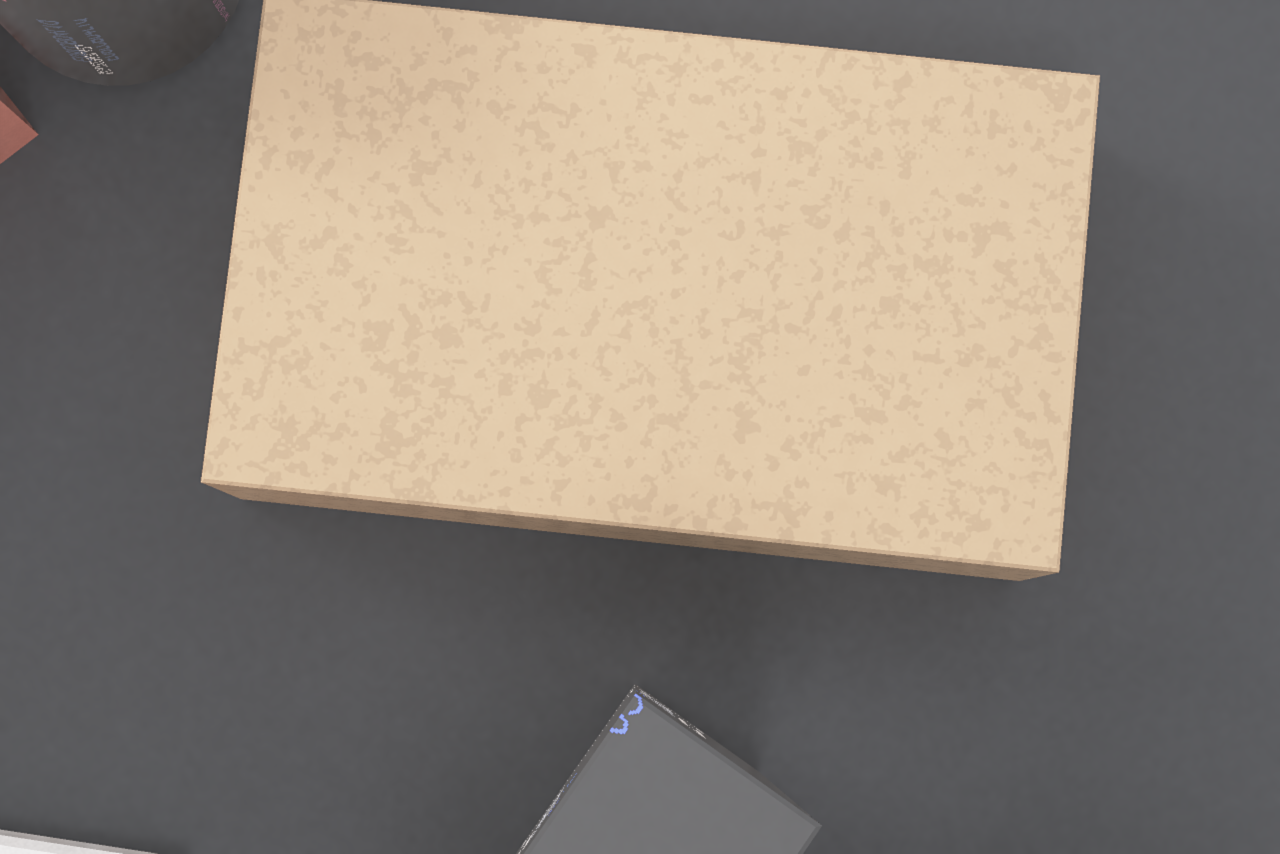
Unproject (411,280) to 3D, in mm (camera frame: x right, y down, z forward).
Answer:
(-51, -32, 460)

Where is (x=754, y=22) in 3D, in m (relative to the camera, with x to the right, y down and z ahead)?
(0.028, -0.101, 0.517)

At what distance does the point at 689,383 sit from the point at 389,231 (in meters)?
0.075

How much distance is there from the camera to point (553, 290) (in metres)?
0.460

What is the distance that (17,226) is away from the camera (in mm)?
511

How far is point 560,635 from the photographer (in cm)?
50.0

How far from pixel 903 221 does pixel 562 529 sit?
107 mm

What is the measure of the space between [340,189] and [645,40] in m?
0.076

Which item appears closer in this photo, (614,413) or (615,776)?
(615,776)

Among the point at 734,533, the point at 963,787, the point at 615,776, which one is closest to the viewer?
the point at 615,776

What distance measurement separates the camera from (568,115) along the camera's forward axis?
1.525ft

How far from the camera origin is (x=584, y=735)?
1.632 ft

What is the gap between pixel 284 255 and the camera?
18.15 inches

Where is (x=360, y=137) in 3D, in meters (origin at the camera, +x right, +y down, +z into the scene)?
(-0.062, -0.065, 0.464)

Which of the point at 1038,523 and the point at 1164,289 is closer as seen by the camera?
the point at 1038,523

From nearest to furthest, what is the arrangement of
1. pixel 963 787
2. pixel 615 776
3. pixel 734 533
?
pixel 615 776, pixel 734 533, pixel 963 787

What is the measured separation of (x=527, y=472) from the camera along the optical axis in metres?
0.456

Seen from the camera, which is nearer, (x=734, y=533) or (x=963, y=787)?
(x=734, y=533)

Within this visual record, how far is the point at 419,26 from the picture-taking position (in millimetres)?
467

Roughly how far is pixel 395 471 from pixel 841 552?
0.330 ft

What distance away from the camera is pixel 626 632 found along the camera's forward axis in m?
0.500

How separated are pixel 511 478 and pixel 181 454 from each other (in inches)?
3.80
